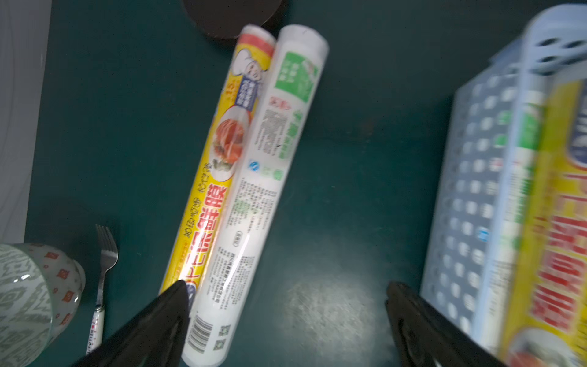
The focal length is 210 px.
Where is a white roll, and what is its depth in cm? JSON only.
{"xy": [263, 190], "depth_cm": 17.5}
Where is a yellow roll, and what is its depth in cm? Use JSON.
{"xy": [219, 159], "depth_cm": 18.8}
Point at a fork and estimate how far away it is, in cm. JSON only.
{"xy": [104, 269], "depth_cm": 24.7}
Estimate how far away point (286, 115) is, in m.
0.171
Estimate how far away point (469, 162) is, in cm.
15.7
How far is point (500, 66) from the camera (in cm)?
14.0
